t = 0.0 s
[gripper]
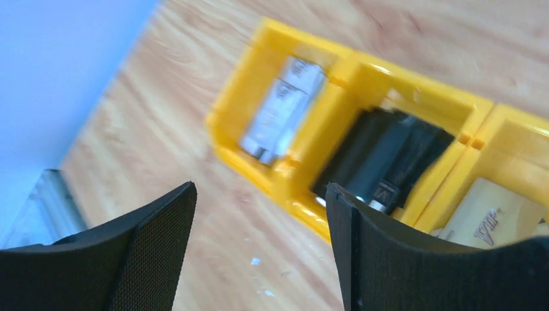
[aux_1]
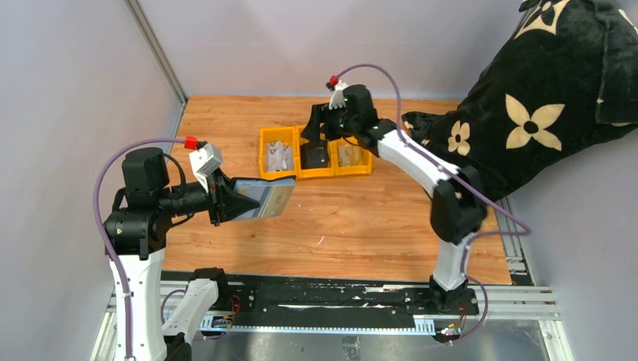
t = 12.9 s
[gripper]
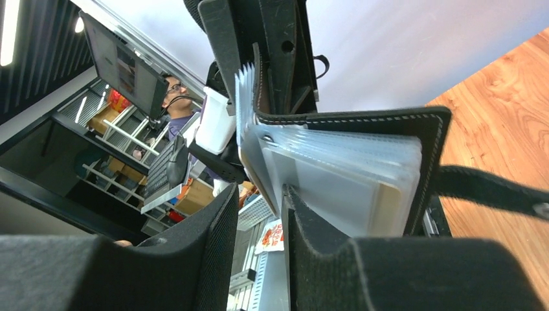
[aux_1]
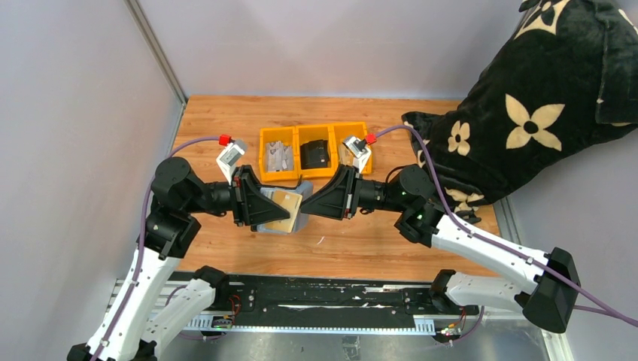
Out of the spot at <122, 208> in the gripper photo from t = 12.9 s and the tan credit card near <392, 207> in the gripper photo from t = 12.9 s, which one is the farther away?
spot at <122, 208> in the gripper photo from t = 12.9 s
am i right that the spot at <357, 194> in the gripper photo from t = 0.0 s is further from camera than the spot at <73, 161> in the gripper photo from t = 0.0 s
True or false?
False.
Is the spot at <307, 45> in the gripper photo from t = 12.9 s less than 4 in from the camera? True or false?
False.
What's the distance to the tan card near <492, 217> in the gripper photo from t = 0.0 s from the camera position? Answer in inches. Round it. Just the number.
10
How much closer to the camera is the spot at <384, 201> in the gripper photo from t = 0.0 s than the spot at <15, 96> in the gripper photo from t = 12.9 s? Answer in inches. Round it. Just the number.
124
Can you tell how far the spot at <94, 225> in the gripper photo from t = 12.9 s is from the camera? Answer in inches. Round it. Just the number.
147
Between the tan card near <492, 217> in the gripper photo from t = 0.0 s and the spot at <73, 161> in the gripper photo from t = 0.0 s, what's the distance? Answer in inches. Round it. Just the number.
28
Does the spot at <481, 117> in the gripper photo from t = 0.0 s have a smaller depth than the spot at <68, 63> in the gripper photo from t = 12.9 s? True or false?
True.
